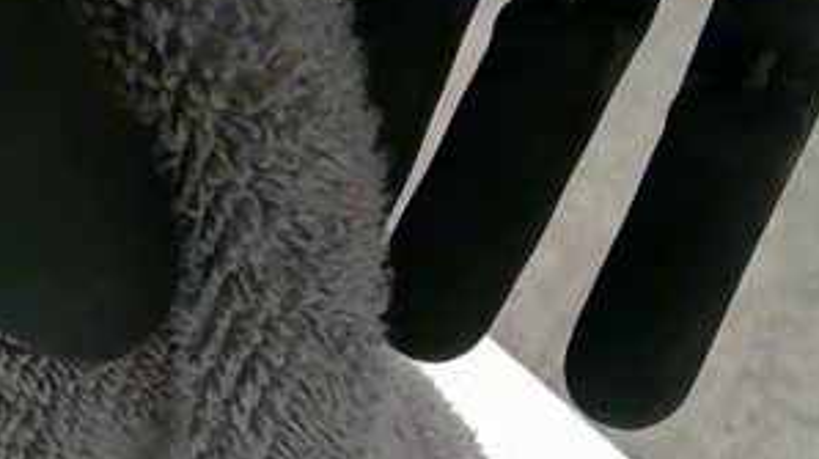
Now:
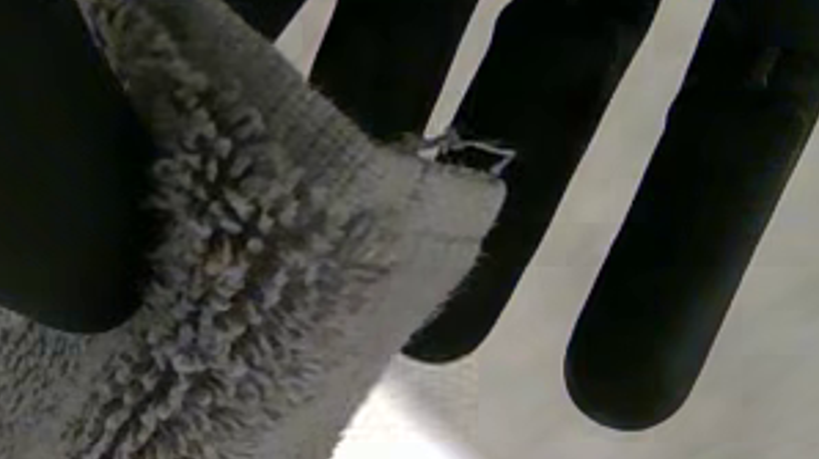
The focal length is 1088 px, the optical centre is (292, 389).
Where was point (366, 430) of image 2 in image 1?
out of view
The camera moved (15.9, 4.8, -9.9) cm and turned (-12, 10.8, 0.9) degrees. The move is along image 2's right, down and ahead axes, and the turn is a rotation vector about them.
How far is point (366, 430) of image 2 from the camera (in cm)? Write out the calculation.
Same point in image 1: out of view, so can't triangulate
Depth by eye ≈ 69.4 cm
